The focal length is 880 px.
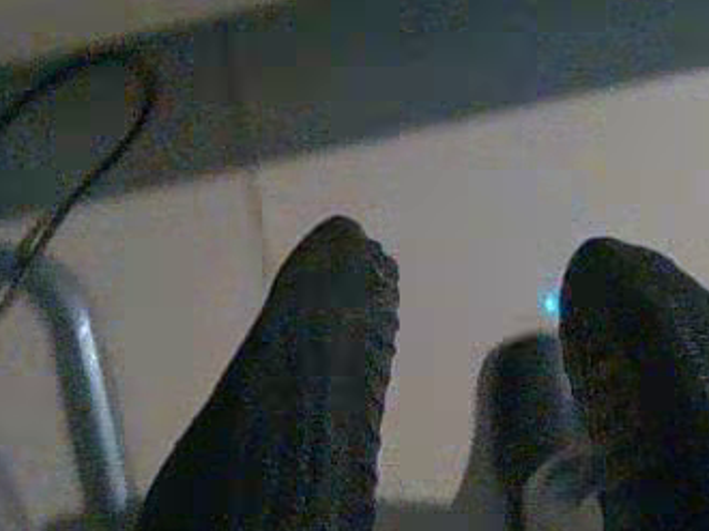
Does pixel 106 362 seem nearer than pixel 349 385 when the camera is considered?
No

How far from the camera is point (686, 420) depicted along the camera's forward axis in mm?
70

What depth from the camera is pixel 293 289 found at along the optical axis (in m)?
0.08

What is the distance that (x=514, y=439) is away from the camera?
57.8 cm

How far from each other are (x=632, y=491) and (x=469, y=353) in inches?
21.50

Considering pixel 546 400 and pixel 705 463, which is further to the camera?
pixel 546 400

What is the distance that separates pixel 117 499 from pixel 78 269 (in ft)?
0.53

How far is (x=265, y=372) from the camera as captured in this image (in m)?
0.07

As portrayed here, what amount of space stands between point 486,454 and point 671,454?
55.9 centimetres

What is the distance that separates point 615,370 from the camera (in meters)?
0.08

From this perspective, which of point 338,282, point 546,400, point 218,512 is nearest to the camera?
point 218,512

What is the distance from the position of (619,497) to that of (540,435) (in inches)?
19.74

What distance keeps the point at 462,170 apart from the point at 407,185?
4.1 cm

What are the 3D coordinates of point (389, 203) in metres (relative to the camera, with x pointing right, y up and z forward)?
(0.025, 0.044, 0.618)

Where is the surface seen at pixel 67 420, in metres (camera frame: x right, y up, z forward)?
(-0.198, -0.107, 0.617)

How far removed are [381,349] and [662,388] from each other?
31 mm

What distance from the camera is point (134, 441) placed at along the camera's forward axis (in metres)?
0.63

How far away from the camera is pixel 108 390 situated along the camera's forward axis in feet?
2.05

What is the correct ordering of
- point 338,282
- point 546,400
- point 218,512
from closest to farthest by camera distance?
point 218,512
point 338,282
point 546,400

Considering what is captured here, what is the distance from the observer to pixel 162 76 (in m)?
0.63

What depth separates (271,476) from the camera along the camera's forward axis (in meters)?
0.07

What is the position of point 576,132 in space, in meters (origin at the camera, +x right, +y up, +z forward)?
(0.157, 0.093, 0.599)

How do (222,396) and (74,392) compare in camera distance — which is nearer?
(222,396)
